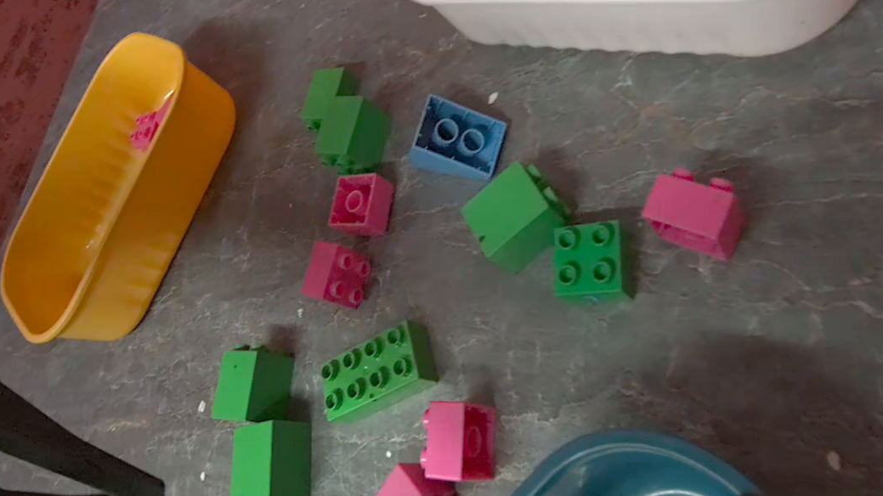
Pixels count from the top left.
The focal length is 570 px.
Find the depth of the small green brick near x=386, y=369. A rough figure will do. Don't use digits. thirty-one centimetres
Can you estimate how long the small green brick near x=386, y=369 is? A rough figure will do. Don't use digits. seven centimetres
